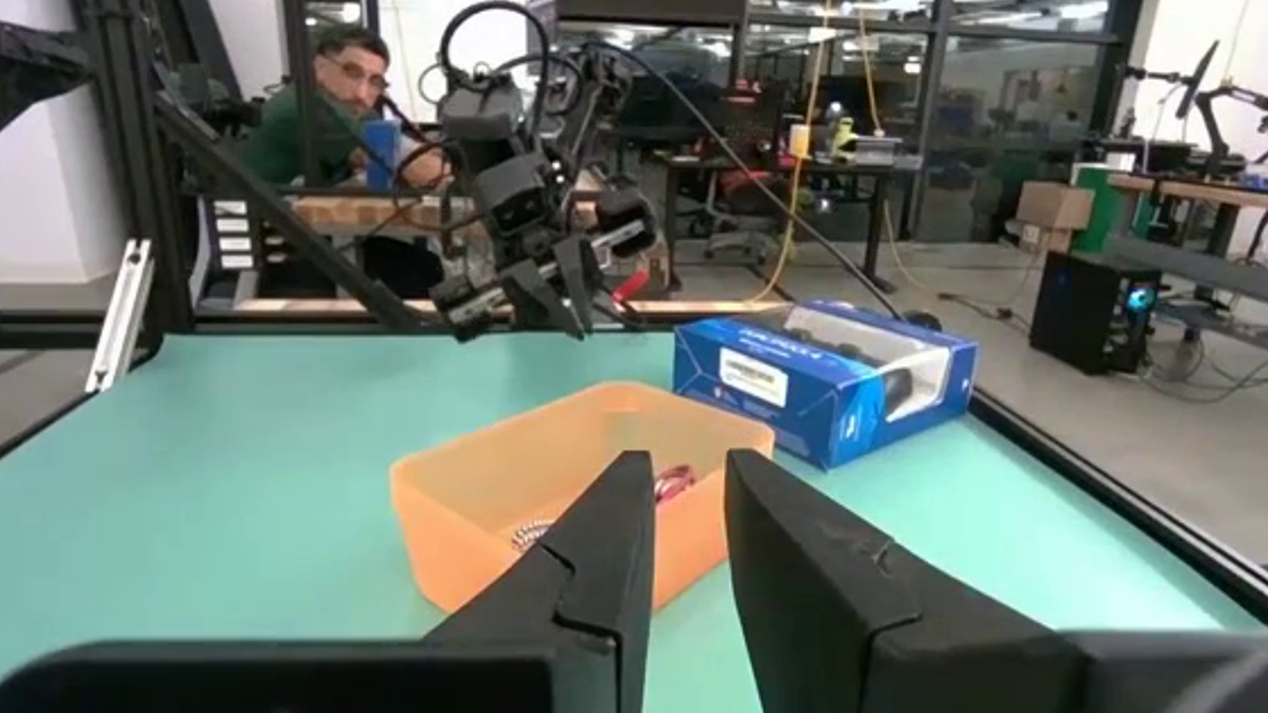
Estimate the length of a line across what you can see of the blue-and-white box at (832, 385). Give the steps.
Physical size ≈ 22.8 cm
Endpoints: (675, 340), (947, 418)
Apparent size = √((947 − 675)² + (418 − 340)²) = 283 px
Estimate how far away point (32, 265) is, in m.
3.809
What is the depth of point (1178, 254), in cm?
292.7
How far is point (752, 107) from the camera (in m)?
3.841
